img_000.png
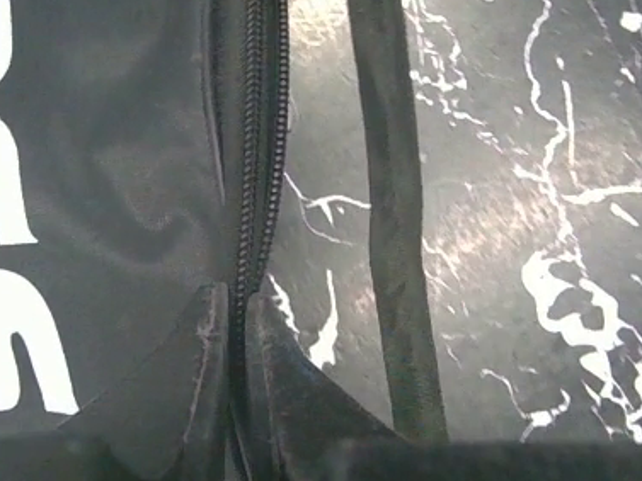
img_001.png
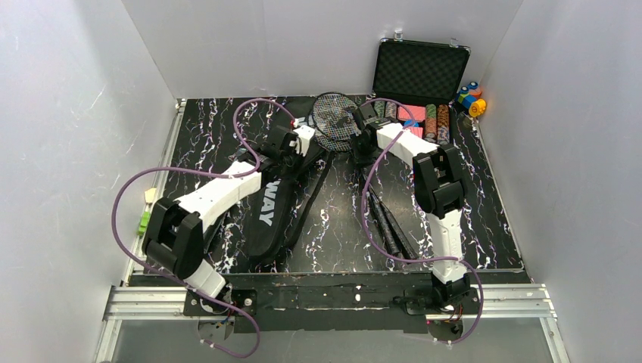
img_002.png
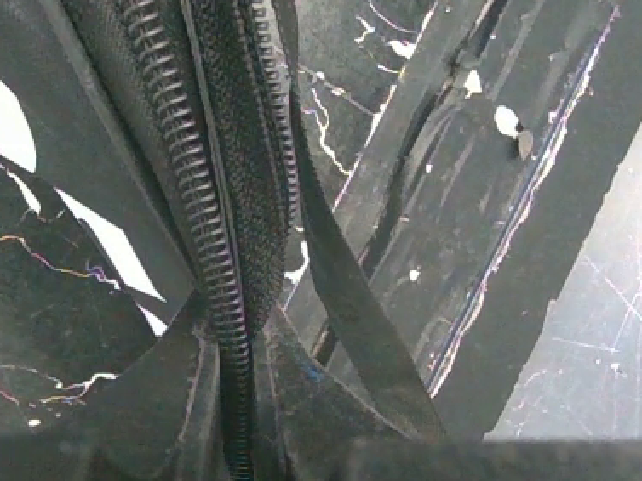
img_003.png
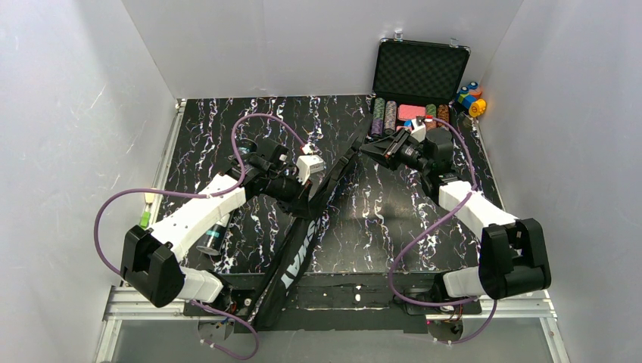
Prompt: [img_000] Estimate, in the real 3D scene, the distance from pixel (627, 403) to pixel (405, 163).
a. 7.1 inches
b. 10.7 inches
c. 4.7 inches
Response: c

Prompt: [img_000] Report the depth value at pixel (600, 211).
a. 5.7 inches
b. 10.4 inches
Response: b

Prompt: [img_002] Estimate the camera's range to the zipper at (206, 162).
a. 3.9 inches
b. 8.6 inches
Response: a

